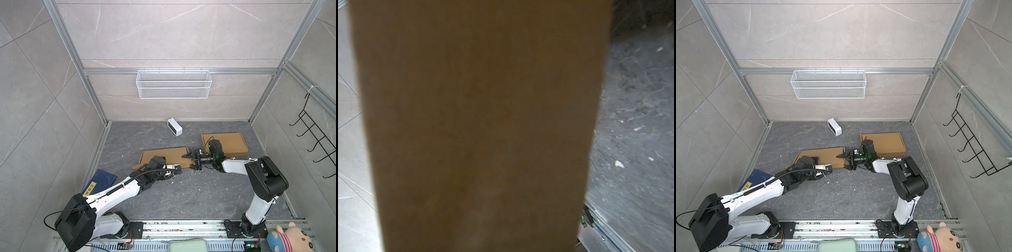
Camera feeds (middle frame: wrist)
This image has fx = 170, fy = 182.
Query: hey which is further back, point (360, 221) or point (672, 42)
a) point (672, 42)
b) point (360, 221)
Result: b) point (360, 221)
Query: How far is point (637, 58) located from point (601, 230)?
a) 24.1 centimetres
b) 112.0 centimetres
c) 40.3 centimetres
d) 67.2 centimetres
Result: c) 40.3 centimetres
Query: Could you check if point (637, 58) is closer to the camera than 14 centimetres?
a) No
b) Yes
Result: b) Yes
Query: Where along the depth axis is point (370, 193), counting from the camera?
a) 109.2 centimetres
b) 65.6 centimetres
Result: b) 65.6 centimetres
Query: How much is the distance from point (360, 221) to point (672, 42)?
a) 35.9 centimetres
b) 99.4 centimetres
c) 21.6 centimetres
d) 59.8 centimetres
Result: b) 99.4 centimetres
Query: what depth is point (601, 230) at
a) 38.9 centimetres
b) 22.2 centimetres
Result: a) 38.9 centimetres
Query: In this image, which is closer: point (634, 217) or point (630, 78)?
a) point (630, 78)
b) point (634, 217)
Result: a) point (630, 78)
